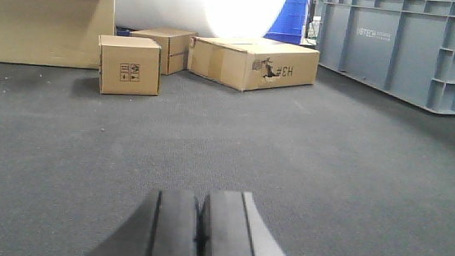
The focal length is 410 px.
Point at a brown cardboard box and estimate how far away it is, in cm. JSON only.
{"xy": [242, 63], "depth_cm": 89.2}
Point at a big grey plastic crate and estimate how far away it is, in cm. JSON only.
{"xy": [399, 44], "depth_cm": 92.1}
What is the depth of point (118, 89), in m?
0.776
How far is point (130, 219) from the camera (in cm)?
10.2
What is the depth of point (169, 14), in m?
1.100
